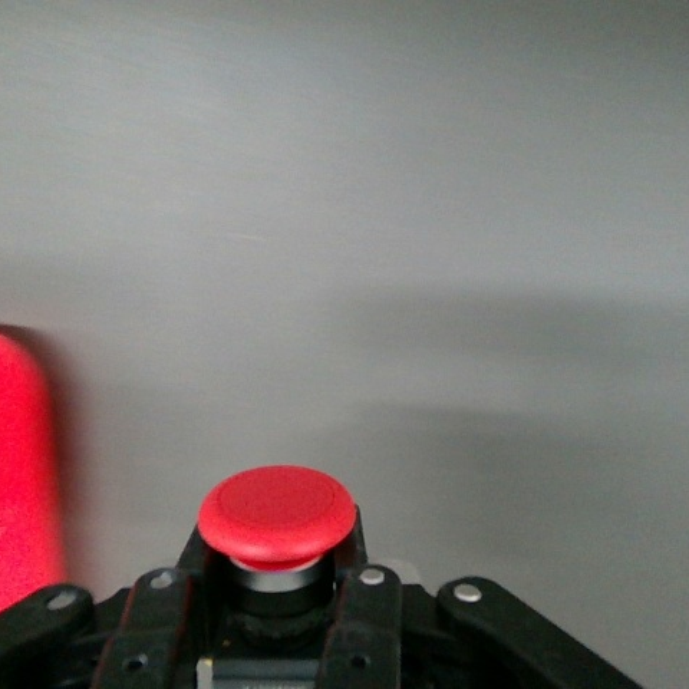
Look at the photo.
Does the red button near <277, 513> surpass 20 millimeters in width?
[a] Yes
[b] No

a

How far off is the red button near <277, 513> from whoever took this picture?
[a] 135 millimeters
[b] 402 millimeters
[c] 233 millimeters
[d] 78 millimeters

a

